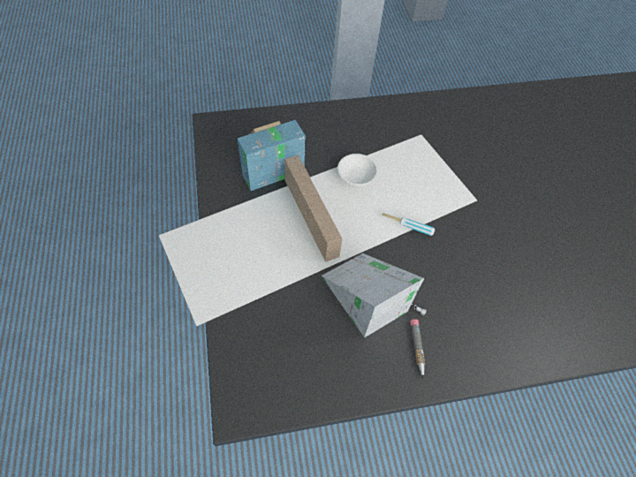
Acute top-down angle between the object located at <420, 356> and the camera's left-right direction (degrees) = 88
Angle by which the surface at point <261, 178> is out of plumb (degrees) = 0
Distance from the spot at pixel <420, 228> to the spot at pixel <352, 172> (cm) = 20.8
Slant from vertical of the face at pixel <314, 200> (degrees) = 90
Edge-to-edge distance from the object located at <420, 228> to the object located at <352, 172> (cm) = 7.5
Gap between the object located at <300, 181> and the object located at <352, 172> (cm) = 8.0
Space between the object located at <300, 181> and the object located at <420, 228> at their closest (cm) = 12.6
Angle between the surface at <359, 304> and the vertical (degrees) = 1
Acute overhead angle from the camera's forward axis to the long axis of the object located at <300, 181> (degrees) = 27
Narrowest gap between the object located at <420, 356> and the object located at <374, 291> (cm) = 2.0
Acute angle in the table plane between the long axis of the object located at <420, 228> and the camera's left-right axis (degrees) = 22
